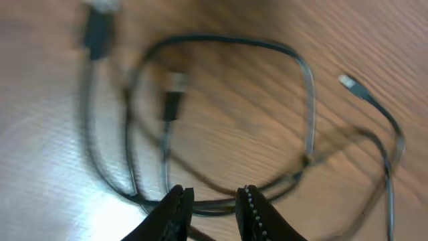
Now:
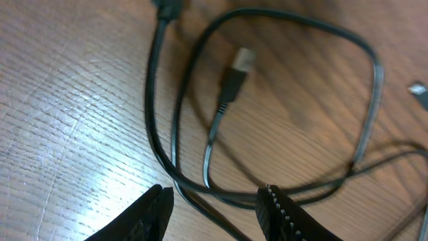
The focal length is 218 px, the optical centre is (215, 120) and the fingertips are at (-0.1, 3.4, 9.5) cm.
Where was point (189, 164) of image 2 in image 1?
[147, 184]
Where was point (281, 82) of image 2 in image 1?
[220, 95]
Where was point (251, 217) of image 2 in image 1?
[220, 223]
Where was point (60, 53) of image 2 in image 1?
out of view
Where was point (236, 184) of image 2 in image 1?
[198, 194]
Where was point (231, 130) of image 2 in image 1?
[181, 145]
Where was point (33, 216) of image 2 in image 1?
out of view
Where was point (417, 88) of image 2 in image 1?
[348, 81]
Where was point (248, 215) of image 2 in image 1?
[217, 221]
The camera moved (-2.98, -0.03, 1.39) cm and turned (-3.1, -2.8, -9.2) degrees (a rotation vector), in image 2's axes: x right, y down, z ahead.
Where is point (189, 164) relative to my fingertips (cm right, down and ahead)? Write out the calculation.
Match in image 1: (147, 184)
Lens distortion: small
Corrected for the turn = (147, 184) rotated by (3.1, 2.8, 9.2) degrees = (151, 160)
Disparity in x = 151 - 189 = -38 px
Pixels from centre = 151 - 215 = -64 px
Depth = (focal length · move right - pixels from centre · move ahead) / disparity = (218 · (-2.98) - (-64) · 1.39) / (-38) = (-649.64 - (-88.96)) / (-38) = -560.68 / (-38) = 14.8 cm
Right of the camera = (x - centre x) · depth / focal length = (189 - 215) · 14.8 / 218 = -1.8 cm
Down from the camera = (y - centre y) · depth / focal length = (164 - 120) · 14.8 / 218 = 3.0 cm
Offset = (right, down, depth) - fingertips = (-1.8, 3.0, 14.8) - (-0.1, 3.4, 9.5) = (-1.7, -0.4, 5.3) cm
Would closing now pinch that exact spot? no
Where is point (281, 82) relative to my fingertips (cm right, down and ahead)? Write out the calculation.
Match in image 1: (220, 95)
Lens distortion: small
Corrected for the turn = (220, 95) rotated by (3.1, 2.8, 9.2) degrees = (236, 85)
Disparity in x = 236 - 281 = -45 px
Pixels from centre = 236 - 215 = 21 px
Depth = (focal length · move right - pixels from centre · move ahead) / disparity = (218 · (-2.98) - 21 · 1.39) / (-45) = (-649.64 - 29.19) / (-45) = -678.83 / (-45) = 15.1 cm
Right of the camera = (x - centre x) · depth / focal length = (281 - 215) · 15.1 / 218 = 4.6 cm
Down from the camera = (y - centre y) · depth / focal length = (82 - 120) · 15.1 / 218 = -2.6 cm
Offset = (right, down, depth) - fingertips = (4.6, -2.6, 15.1) - (-0.1, 3.4, 9.5) = (4.7, -6.0, 5.6) cm
Would closing now pinch that exact spot? no
